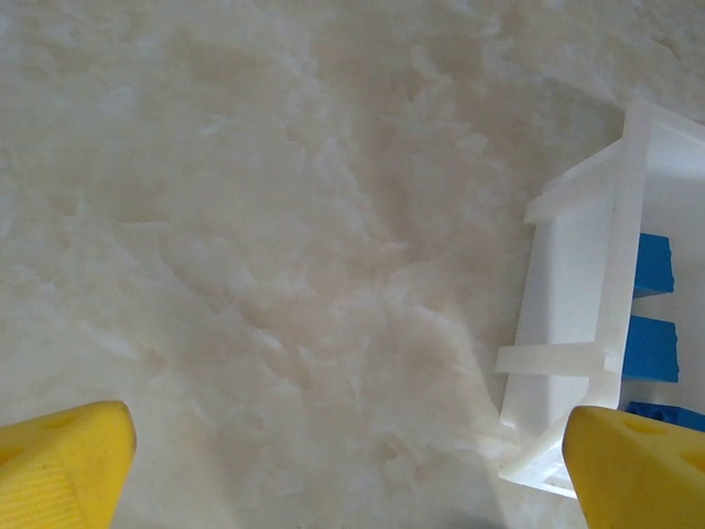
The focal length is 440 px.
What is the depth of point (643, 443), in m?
0.073
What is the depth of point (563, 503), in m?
0.232
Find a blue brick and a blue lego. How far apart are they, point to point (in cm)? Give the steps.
Blue brick: pixel (654, 280), depth ≈ 23.3 cm
Blue lego: pixel (650, 355), depth ≈ 22.3 cm
Offset across the image ≈ 4.0 cm
Depth offset = 23.3 - 22.3 = 1.0 cm
Total distance = sqrt(offset across the image^2 + depth offset^2) = sqrt(4.0^2 + 1.0^2) = 4.1 cm
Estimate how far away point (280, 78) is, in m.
0.247
